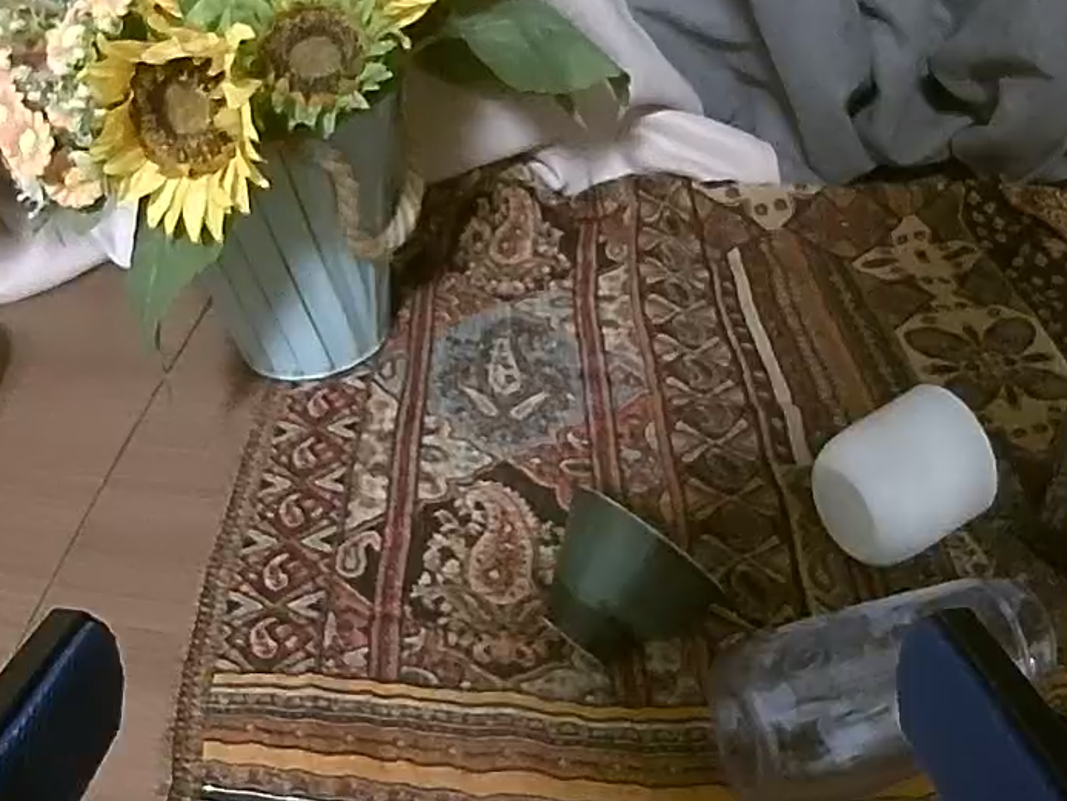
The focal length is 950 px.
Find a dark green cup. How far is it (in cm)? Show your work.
Position in the image: (624, 569)
Edge pixels: (560, 540), (678, 637)
Apparent size = √((678 - 560)² + (637 - 540)²) = 153 px
Actual size ≈ 6.1 cm
Distance = focal length · actual size / apparent size = 950 · 6.1 / 153 = 37.9 cm
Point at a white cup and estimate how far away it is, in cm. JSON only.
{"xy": [906, 474], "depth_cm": 37.2}
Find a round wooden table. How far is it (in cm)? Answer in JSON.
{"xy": [29, 474], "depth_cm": 50.3}
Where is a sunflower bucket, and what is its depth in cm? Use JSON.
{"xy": [306, 259], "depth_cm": 49.2}
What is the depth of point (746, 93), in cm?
63.4
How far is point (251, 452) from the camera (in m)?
0.50
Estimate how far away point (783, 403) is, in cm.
49.6
